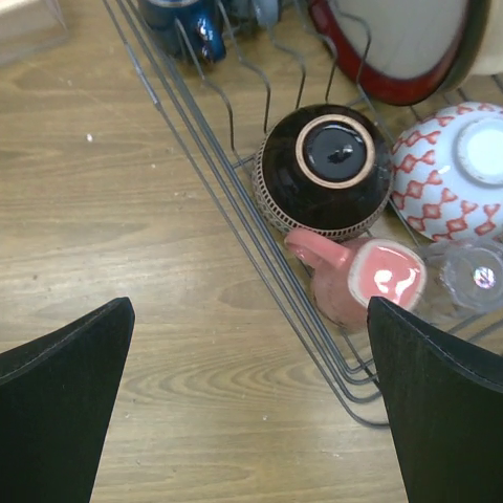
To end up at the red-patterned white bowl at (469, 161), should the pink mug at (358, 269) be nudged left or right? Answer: right
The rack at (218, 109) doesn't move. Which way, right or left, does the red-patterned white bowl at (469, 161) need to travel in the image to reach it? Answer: left
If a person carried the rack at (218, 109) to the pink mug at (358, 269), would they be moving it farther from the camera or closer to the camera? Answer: closer
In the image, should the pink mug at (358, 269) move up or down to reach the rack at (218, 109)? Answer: up
